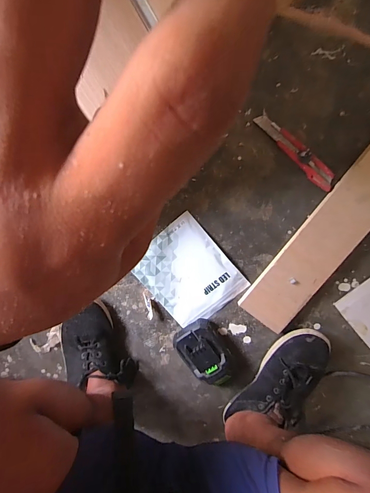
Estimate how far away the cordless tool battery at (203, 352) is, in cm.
56.5
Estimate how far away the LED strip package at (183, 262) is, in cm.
56.5
